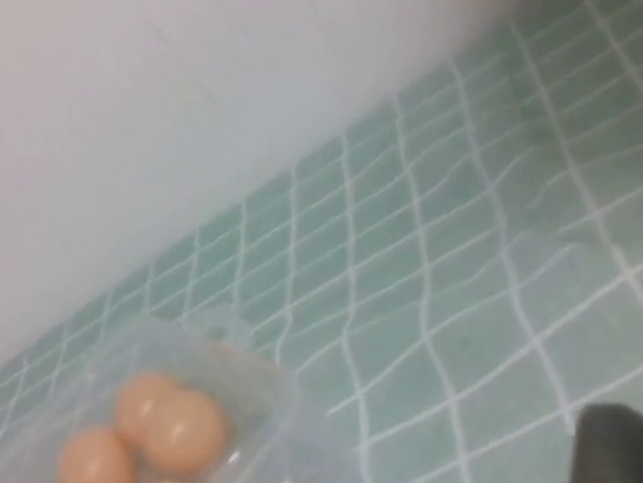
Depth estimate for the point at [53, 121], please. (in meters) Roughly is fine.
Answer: 0.75
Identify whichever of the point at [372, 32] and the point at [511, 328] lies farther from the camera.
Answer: point at [372, 32]
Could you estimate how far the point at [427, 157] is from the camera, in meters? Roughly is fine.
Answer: 0.66
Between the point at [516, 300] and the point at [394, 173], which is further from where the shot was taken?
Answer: point at [394, 173]
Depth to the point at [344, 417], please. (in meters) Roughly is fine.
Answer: 0.51
